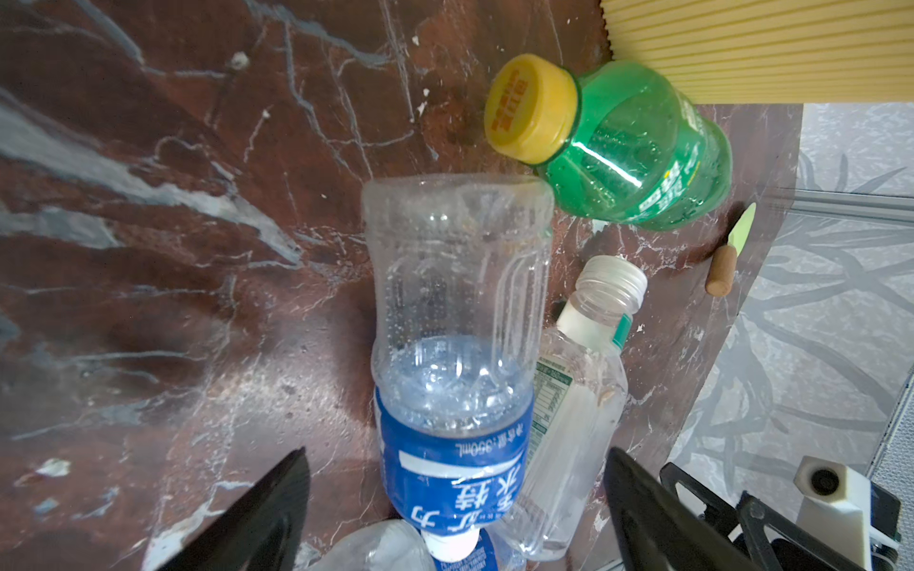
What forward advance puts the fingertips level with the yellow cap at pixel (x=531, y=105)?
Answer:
The forward distance from the fingertips along the approach axis to the yellow cap at pixel (x=531, y=105) is 5.5 centimeters.
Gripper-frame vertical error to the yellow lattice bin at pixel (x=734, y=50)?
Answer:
The gripper's vertical error to the yellow lattice bin at pixel (x=734, y=50), expressed in its own frame, is 11.0 centimeters up.
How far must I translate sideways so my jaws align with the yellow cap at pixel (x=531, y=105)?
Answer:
To line the gripper up with the yellow cap at pixel (x=531, y=105), it needs to move 2.6 centimeters right.
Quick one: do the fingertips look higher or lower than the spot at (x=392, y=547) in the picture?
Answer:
The fingertips are higher in the picture.
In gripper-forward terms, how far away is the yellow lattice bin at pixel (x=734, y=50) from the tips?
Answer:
Moving straight along its axis, the tool tip reaches the level of the yellow lattice bin at pixel (x=734, y=50) after 10.2 centimeters.
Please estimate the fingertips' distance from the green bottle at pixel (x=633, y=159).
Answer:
The gap between the jaw tips and the green bottle at pixel (x=633, y=159) is about 12.4 centimeters.
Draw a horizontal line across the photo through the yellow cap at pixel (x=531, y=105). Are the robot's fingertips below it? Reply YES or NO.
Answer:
YES.
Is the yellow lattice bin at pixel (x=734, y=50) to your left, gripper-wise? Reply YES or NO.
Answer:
NO.
